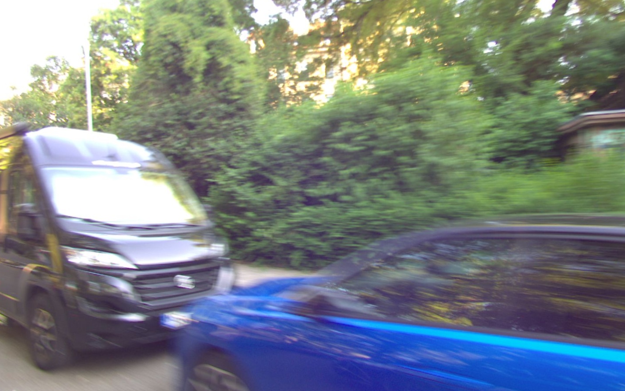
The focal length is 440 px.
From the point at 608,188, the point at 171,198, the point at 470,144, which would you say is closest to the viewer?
the point at 171,198

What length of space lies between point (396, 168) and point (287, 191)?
2.44 m

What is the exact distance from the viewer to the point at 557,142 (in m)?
12.0

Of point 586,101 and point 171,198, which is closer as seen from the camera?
point 171,198

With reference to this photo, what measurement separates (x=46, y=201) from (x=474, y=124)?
6.31 m

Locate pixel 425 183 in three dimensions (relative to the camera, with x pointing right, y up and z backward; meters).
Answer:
(2.19, 0.22, -8.54)

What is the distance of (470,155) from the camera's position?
7744mm

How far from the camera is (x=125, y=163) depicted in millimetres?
5296

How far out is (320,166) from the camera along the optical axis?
10746 mm

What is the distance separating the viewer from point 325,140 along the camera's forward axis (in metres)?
10.3

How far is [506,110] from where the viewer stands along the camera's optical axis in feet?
42.0

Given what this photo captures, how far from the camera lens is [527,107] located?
12743 mm

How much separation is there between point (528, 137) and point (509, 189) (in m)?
5.87

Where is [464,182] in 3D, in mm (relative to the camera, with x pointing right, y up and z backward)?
(2740, 235, -7994)

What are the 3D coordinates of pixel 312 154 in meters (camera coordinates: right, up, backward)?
(0.00, 0.93, -10.30)

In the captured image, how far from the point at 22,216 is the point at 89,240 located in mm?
846

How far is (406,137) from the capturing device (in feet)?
28.6

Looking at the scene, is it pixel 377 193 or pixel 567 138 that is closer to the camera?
pixel 377 193

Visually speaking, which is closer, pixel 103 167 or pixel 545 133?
pixel 103 167

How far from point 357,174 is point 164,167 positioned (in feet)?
15.8

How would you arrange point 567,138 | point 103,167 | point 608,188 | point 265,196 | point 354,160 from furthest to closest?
point 567,138 > point 265,196 > point 354,160 > point 608,188 > point 103,167

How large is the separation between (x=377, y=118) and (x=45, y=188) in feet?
23.7

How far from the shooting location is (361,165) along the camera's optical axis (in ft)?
30.3
